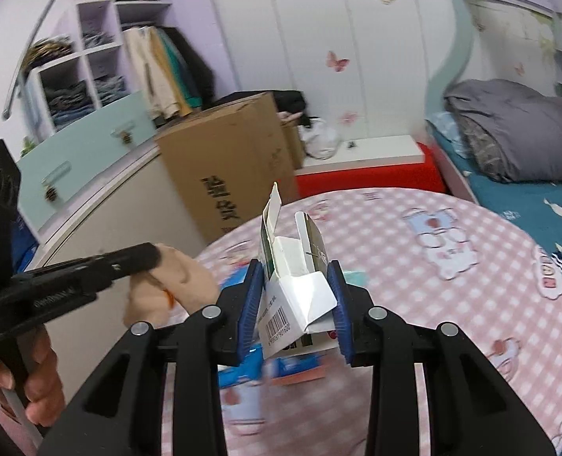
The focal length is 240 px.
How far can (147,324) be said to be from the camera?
0.072 metres

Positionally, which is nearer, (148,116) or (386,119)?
(148,116)

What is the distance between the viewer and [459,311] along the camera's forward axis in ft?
0.608

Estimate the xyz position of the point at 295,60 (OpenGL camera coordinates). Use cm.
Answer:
(6.7, 92.8, -111.4)

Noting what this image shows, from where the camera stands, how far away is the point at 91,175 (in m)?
0.696

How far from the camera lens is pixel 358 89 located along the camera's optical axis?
45.19 inches

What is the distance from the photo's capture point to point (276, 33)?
3.364ft

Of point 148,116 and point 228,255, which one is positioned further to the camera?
point 148,116

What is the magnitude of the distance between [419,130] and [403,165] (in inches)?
14.64

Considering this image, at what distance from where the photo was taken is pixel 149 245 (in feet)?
0.507

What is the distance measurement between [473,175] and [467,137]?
175mm

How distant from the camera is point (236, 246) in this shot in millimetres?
370

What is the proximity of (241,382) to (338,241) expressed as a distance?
214 mm

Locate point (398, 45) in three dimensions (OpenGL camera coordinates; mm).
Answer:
(615, 961, -901)

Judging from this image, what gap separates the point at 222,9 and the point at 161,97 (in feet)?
2.313

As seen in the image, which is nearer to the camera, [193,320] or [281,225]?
[193,320]

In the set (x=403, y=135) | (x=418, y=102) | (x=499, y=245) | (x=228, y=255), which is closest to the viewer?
(x=499, y=245)

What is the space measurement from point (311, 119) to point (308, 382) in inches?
50.68

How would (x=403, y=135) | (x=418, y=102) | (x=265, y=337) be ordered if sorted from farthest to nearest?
(x=403, y=135), (x=418, y=102), (x=265, y=337)

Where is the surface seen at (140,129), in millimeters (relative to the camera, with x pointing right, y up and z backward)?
(-635, 421, -889)

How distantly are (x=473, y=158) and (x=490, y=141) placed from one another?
185 millimetres

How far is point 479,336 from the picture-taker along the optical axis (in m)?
0.155

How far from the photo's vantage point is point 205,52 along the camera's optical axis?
1.103 meters
